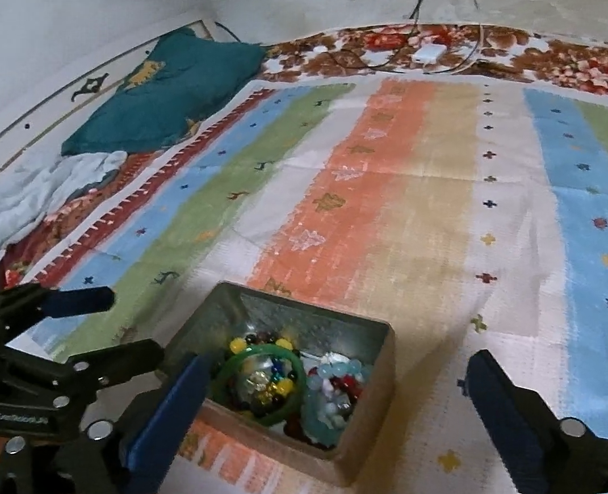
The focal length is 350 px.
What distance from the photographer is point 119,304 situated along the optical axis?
0.38 metres

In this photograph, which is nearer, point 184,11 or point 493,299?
point 493,299

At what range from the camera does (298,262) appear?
0.36m

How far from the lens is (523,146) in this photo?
17.25 inches

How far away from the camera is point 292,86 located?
0.86 m

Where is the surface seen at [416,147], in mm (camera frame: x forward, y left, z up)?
(493, -167, 152)

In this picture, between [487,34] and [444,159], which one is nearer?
[444,159]

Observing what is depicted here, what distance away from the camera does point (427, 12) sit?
0.88m

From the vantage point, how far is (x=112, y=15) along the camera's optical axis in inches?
33.94

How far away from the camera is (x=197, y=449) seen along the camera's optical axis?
22.7cm

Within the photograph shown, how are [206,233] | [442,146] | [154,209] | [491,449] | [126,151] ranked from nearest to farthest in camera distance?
[491,449], [206,233], [442,146], [154,209], [126,151]

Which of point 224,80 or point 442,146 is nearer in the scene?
point 442,146

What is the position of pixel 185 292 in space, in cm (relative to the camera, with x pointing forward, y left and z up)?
(36.5, 13.0, -4.8)

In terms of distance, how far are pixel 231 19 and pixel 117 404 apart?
1401mm

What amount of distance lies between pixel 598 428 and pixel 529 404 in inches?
7.30

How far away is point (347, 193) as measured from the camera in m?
0.44

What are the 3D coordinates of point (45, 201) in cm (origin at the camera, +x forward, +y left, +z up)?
(62.7, 58.9, 10.9)

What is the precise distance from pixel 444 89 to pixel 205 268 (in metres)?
0.60

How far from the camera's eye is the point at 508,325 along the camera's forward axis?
0.791ft

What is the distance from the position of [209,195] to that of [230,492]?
416mm

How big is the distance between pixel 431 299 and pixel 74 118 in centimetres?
104.1

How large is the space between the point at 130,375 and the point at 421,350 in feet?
0.68

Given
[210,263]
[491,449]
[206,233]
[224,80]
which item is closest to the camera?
[491,449]
